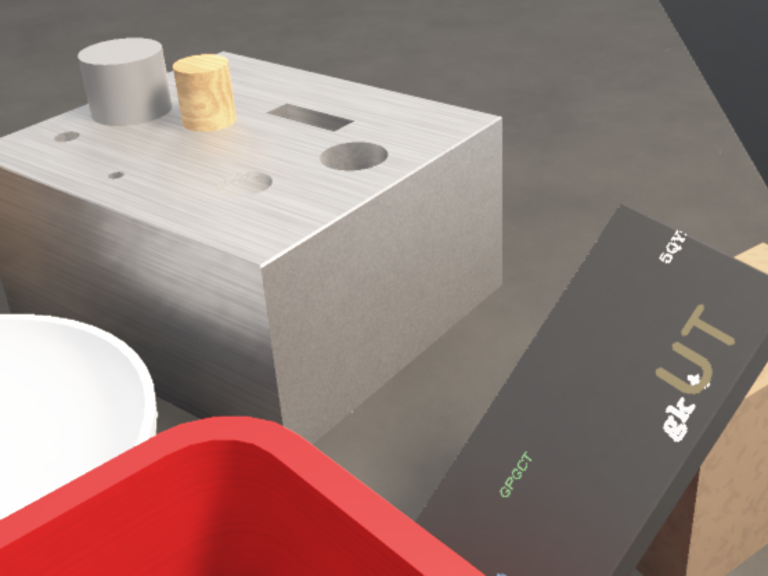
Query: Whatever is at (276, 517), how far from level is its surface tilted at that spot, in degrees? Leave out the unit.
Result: 90
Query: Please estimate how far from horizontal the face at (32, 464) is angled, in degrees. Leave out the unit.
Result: 26
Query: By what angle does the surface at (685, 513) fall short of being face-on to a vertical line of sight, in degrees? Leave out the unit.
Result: 90
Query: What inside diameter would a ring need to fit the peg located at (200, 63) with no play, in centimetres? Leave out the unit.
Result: 2
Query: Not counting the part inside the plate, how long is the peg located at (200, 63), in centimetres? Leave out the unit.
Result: 2
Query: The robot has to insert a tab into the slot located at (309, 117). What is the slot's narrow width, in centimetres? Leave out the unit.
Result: 1
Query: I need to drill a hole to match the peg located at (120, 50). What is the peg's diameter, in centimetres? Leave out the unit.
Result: 3
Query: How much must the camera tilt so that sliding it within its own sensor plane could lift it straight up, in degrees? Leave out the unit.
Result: 32
